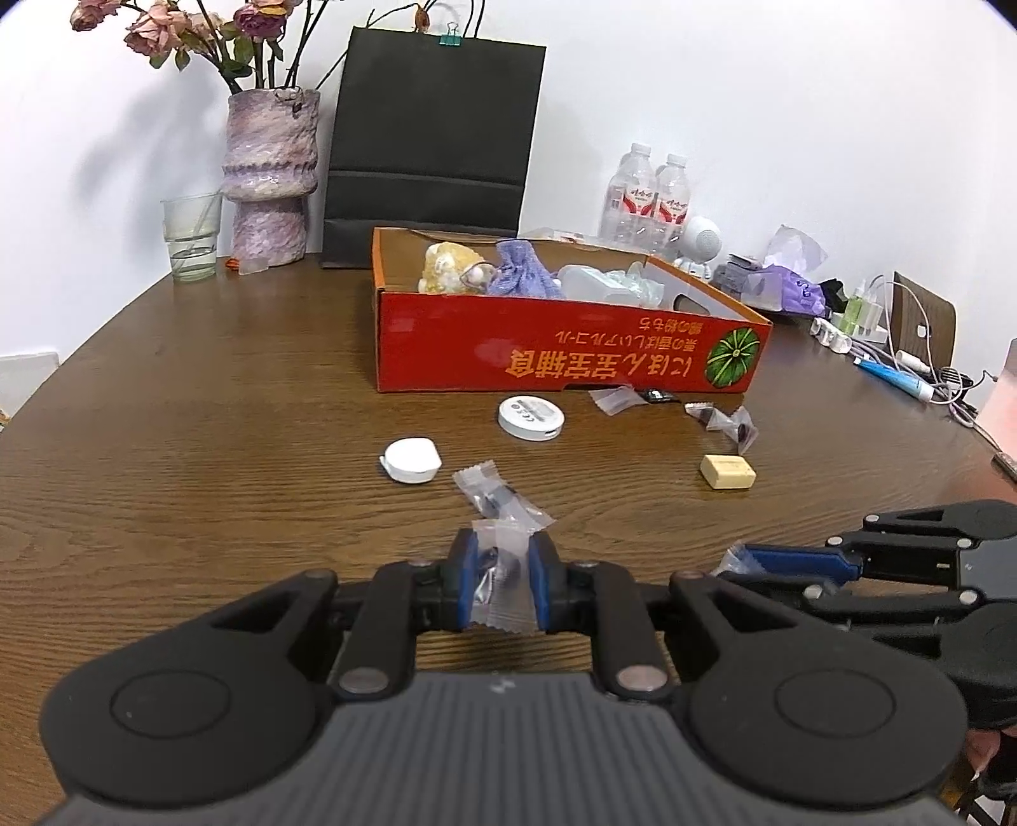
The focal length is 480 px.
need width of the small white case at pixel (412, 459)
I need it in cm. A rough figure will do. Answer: around 3 centimetres
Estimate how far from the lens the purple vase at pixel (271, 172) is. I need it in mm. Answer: around 473 millimetres
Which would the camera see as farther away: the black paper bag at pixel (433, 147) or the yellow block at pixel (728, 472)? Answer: the black paper bag
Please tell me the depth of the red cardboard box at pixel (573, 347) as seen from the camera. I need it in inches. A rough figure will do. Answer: around 13 inches
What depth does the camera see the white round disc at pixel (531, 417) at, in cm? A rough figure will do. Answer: around 29 centimetres
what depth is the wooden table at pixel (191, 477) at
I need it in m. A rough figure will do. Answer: around 0.21 metres
